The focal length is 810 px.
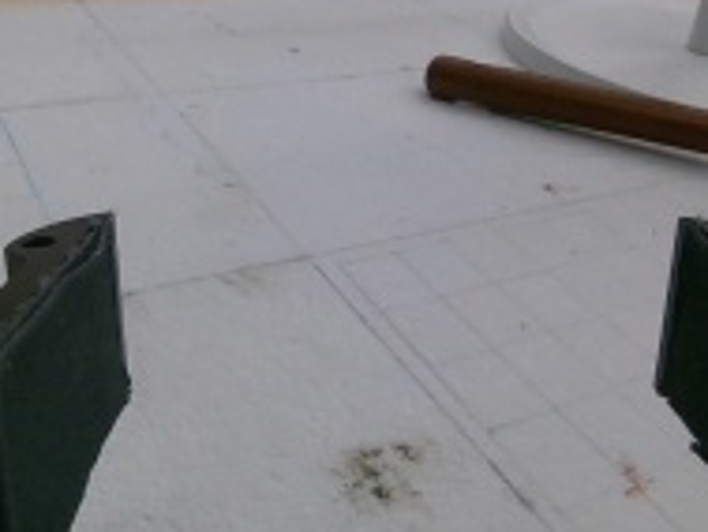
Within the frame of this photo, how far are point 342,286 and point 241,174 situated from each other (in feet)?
0.227

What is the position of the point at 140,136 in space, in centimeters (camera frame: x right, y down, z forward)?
(-7.6, -4.6, 28.4)

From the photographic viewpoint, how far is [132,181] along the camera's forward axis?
0.843ft

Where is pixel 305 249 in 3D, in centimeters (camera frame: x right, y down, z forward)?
(-1.4, -0.5, 23.6)

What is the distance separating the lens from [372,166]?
28.9 cm

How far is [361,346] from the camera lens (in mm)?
201

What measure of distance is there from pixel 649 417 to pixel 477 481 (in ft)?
0.166

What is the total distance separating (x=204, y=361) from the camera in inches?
7.42

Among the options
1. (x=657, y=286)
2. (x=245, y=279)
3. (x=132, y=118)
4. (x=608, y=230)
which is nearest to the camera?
(x=245, y=279)

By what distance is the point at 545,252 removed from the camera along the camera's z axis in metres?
0.253

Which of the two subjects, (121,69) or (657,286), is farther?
(121,69)

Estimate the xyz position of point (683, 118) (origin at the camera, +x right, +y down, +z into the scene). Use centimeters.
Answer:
(12.9, -5.8, 32.2)

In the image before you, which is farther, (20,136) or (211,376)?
(20,136)

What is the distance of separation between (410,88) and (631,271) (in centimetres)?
14.9

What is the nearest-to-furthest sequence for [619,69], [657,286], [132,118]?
[657,286] < [132,118] < [619,69]

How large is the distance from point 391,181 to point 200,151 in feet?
0.221

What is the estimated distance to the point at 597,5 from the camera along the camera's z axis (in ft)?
1.611

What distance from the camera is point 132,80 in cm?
32.8

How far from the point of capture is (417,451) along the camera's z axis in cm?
17.4

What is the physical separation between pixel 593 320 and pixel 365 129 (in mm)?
129

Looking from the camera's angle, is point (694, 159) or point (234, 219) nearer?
point (234, 219)

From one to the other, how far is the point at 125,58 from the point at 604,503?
10.79 inches

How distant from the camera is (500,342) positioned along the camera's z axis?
0.690 feet
